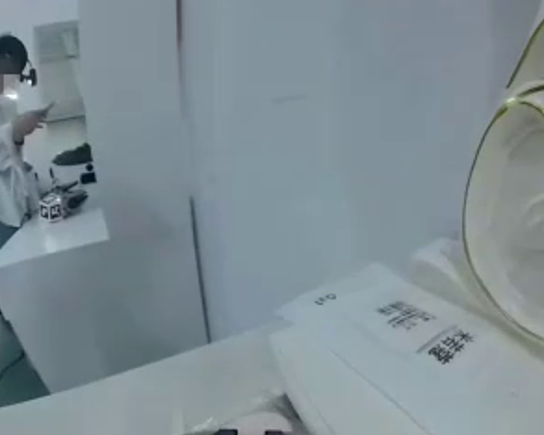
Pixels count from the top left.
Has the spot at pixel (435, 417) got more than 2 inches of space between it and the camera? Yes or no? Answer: Yes
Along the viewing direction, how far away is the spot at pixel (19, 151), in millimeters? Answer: Around 1029 millimeters
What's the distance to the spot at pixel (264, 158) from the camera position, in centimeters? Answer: Around 43.1 centimeters
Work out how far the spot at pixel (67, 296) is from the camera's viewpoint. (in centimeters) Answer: Around 66.8 centimeters
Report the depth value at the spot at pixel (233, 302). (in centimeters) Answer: Around 63.6 centimeters
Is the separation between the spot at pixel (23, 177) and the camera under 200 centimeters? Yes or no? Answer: Yes
